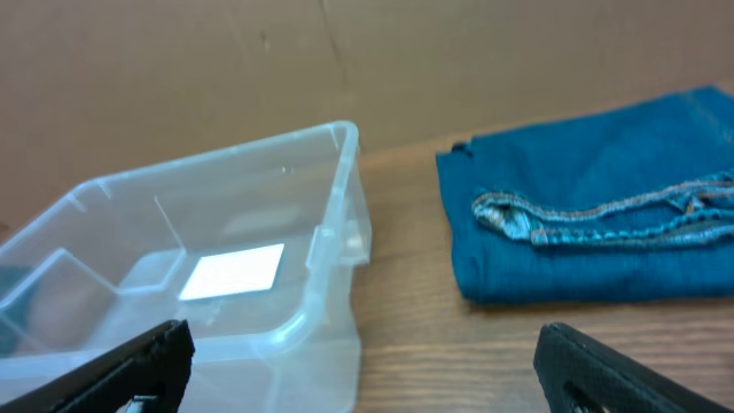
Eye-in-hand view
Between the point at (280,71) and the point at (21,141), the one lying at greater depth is the point at (21,141).
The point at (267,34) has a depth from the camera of 55.5 cm.
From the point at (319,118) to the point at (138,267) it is 35.9 cm.
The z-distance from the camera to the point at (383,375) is 31.3 cm.
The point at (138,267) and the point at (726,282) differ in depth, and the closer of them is the point at (726,282).
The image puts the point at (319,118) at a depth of 62.6 cm.
